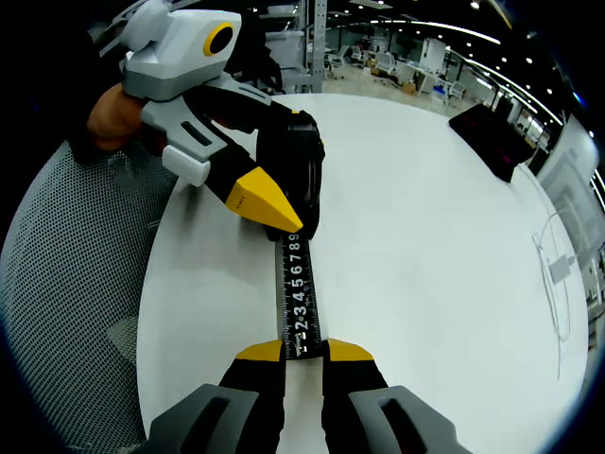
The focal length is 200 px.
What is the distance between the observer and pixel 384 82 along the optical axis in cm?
262.8

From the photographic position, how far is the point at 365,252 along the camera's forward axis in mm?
165

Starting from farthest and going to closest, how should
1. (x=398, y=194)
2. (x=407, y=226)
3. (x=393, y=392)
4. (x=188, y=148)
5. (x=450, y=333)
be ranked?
(x=398, y=194) → (x=407, y=226) → (x=450, y=333) → (x=188, y=148) → (x=393, y=392)

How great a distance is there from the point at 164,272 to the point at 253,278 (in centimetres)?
8.8

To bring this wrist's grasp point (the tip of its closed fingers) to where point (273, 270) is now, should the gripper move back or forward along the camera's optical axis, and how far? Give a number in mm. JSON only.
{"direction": "forward", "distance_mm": 31}

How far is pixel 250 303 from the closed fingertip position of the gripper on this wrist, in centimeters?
4.9

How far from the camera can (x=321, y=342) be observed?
10.6 centimetres

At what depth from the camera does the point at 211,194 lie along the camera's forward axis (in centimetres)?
20.1

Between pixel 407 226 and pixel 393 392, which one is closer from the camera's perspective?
pixel 393 392

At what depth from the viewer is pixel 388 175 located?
0.220m

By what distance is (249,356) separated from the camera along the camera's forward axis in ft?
0.262

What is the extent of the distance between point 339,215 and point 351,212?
12 millimetres

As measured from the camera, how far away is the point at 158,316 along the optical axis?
0.423ft

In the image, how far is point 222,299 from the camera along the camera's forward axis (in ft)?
0.466

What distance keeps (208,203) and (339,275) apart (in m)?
0.151

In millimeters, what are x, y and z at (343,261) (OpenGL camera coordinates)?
(32, -17, -160)

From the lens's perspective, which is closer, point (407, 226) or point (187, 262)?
point (187, 262)

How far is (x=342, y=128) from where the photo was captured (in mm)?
281

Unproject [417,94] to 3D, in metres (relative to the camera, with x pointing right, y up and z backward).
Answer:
(2.113, 2.734, -2.541)

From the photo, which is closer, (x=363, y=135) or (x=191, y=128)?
(x=191, y=128)

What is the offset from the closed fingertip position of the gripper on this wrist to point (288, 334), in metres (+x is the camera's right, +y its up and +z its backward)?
(-0.013, 0.007, 0.018)

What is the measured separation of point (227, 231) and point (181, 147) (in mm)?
94

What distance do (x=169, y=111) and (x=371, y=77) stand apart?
13.752 feet

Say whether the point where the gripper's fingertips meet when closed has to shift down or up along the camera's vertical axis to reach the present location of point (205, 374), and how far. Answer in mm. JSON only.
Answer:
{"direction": "down", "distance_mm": 36}

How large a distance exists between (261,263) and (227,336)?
0.064 m

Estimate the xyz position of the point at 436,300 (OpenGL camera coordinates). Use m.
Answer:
(0.115, -0.052, -0.141)

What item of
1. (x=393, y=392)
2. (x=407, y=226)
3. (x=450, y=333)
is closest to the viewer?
(x=393, y=392)
